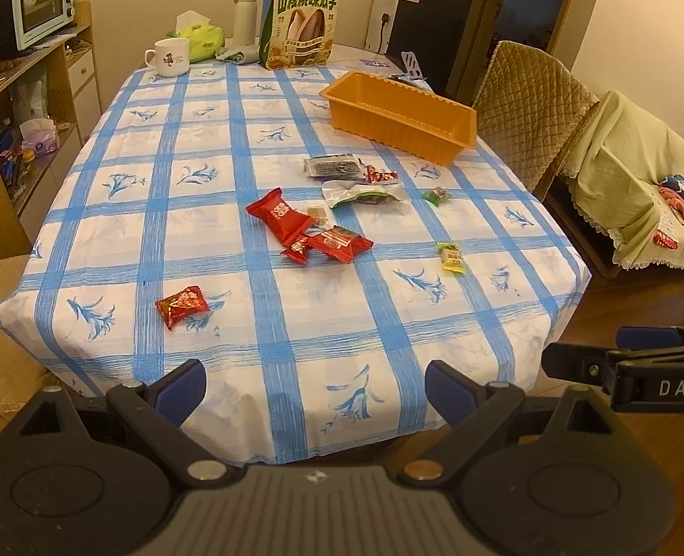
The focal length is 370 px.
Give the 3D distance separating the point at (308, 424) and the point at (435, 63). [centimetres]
141.5 cm
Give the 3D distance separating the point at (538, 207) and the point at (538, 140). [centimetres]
55.4 cm
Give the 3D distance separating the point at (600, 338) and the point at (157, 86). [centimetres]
201.9 cm
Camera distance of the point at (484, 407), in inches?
Looks like 3.3 in.
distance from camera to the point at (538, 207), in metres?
0.606 m from the camera.
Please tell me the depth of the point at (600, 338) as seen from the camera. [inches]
Roughly 58.9 in.
